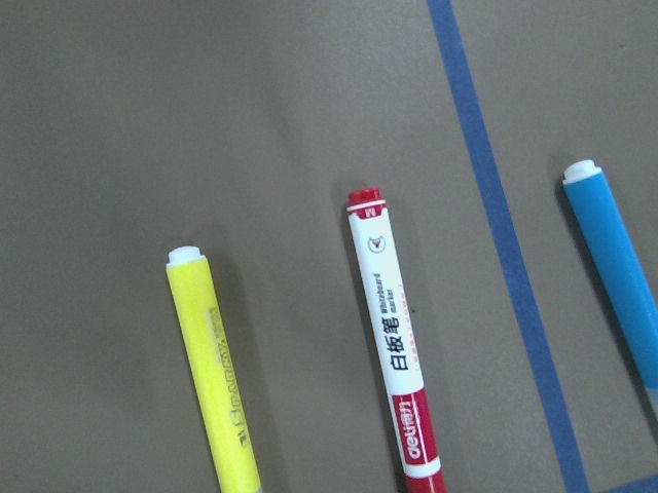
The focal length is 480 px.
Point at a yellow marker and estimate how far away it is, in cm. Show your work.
Position in the image: (217, 381)
Endpoints: (192, 377), (233, 367)
Size in the image = √((233 - 192)² + (377 - 367)²) = 42 px
Physical size ≈ 1.5 cm
Depth = focal length × physical size / size in the image = 480 × 1.5 / 42 = 17.1 cm
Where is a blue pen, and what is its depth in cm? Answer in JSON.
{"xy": [617, 258], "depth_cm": 17.7}
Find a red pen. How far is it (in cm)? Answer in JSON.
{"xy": [396, 350], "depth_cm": 17.2}
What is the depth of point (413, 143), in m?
0.185
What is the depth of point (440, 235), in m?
0.186
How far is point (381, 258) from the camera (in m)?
0.171
